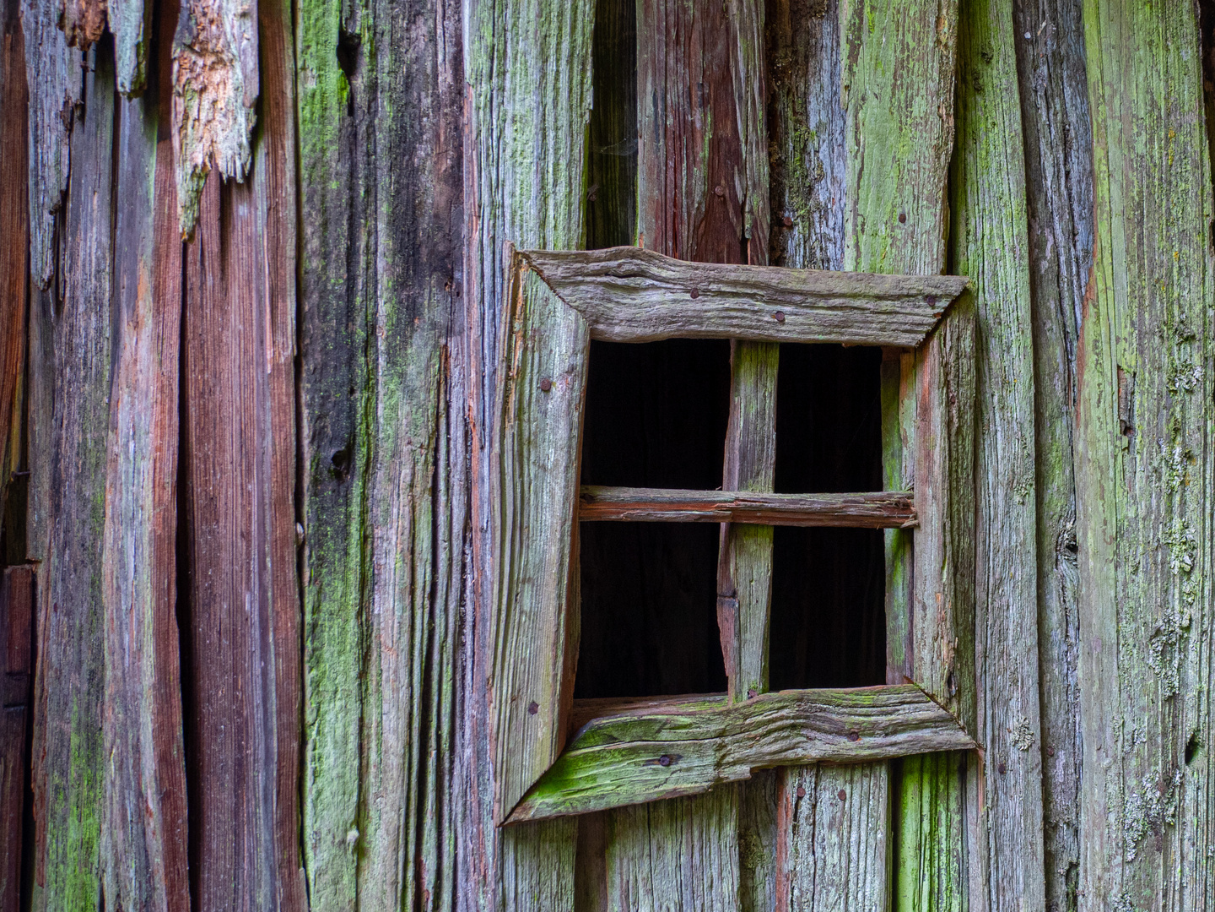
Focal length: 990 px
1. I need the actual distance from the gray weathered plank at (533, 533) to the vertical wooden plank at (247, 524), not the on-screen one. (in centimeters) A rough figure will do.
About 33 centimeters, straight-line.
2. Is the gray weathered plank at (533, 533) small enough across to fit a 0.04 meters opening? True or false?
False
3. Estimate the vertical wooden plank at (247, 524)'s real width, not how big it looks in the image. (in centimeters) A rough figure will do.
I'd put it at 11 centimeters.
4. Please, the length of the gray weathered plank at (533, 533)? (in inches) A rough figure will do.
Estimated 23 inches.
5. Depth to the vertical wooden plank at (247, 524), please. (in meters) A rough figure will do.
Its depth is about 1.10 meters.
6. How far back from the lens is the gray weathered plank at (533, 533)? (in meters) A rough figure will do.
Looks like 1.05 meters.
